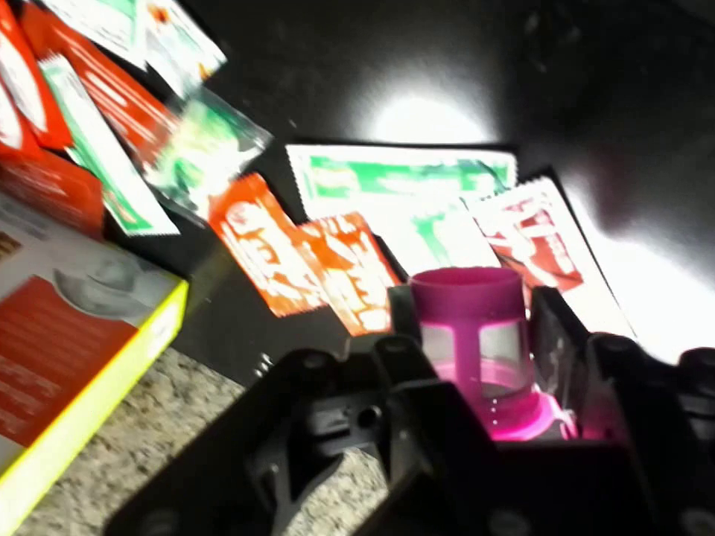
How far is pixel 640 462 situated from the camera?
81mm

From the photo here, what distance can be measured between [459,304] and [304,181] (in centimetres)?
11.4

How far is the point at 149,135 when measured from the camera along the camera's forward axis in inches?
10.01

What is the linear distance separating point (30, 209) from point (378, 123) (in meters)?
0.22

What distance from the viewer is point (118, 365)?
27.9 cm

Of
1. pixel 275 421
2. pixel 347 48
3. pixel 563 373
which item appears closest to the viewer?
pixel 275 421

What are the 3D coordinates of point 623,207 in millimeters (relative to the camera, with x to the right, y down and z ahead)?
(100, -23, 202)

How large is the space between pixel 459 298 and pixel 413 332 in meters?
0.02

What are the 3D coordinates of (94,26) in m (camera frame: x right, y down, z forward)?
(-0.107, -0.099, 0.227)

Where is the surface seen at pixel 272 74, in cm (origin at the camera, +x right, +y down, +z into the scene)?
(-3.3, -7.6, 21.8)

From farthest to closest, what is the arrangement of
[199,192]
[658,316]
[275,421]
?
[199,192] → [658,316] → [275,421]

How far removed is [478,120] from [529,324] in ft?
0.26

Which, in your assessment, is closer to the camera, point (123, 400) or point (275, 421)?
point (275, 421)

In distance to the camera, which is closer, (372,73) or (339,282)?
(372,73)

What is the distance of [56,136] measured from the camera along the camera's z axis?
0.27 m

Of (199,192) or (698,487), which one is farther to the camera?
(199,192)

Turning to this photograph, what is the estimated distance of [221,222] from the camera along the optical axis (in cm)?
27.5

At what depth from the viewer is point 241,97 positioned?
22.9cm

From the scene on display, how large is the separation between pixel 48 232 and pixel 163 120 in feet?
0.38

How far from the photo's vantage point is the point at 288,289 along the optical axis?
288mm

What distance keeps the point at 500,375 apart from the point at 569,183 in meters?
0.09

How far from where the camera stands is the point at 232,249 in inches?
11.16

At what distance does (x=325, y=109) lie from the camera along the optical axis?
8.63 inches
